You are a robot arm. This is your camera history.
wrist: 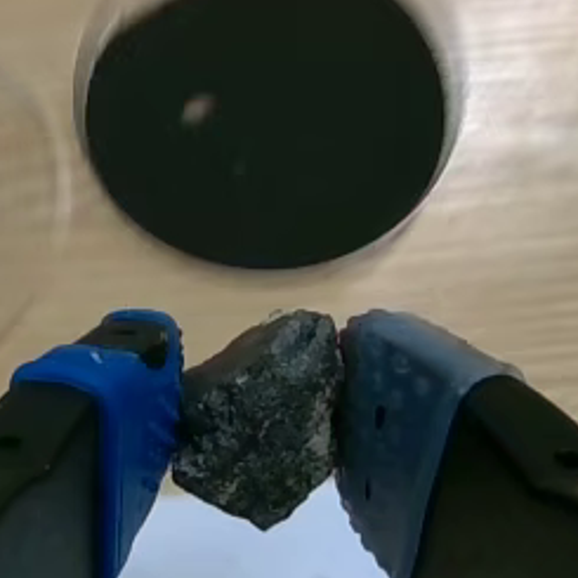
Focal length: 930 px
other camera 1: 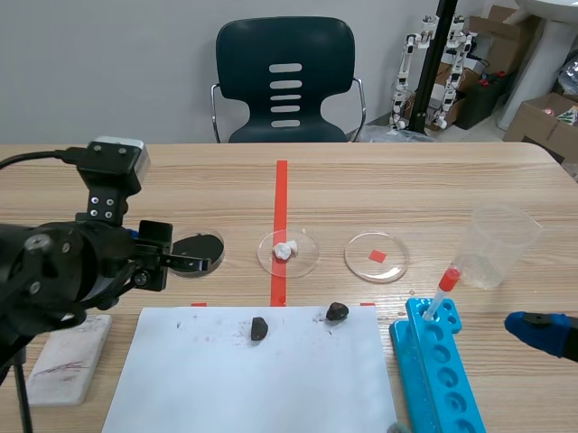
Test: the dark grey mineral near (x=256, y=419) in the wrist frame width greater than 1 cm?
Yes.
